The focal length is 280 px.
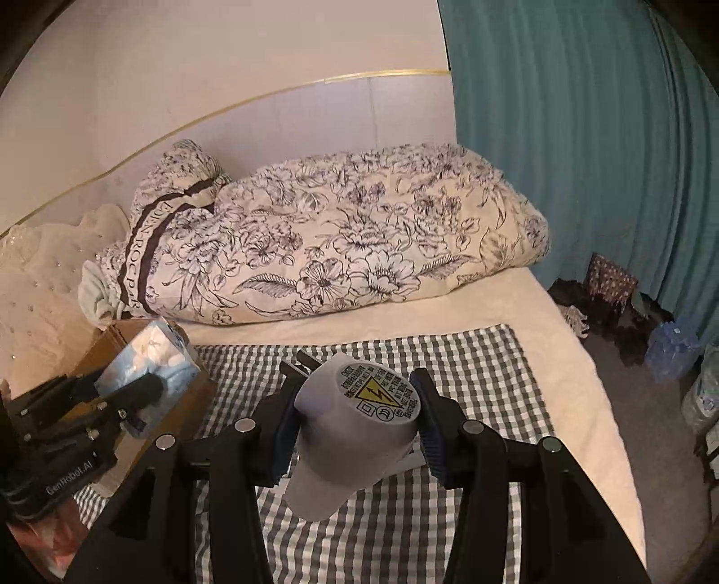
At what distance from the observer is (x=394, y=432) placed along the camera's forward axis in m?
0.09

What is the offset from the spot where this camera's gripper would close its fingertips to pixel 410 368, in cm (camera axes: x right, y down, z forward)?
(7.5, 6.2, 27.3)

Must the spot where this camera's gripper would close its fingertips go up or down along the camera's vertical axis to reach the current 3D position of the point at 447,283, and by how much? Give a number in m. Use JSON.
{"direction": "up", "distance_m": 0.073}

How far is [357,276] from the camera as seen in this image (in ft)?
1.70

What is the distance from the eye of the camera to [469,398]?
0.34m

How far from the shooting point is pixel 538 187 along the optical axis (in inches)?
40.96

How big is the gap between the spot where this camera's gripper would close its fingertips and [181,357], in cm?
12.1

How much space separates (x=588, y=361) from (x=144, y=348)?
55.8 centimetres

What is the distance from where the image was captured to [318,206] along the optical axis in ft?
2.10

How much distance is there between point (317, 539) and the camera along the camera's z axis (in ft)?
0.72

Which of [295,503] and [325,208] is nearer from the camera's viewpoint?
[295,503]

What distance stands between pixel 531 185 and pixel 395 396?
1368 mm

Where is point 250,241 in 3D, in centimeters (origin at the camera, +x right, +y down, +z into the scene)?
(-22.6, -12.6, 53.8)

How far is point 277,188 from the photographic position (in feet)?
2.14

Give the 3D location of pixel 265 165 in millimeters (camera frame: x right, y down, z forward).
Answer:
(-424, -616, 1097)

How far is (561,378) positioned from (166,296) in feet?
2.55

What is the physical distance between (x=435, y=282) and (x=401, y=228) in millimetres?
128

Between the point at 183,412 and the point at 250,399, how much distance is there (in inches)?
4.59

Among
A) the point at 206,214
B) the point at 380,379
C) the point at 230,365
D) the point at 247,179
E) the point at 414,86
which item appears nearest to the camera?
the point at 380,379

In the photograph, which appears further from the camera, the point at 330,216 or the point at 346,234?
the point at 330,216

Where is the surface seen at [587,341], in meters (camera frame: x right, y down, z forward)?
(1.155, 0.201, 1.047)

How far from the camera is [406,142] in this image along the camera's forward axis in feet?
3.25

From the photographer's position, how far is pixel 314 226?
1.880 feet

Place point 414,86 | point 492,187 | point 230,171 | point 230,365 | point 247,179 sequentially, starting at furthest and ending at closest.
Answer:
point 230,171
point 414,86
point 247,179
point 492,187
point 230,365

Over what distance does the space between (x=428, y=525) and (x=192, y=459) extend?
278mm

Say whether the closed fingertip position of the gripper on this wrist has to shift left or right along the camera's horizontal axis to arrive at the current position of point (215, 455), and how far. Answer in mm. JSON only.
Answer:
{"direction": "left", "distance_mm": 41}
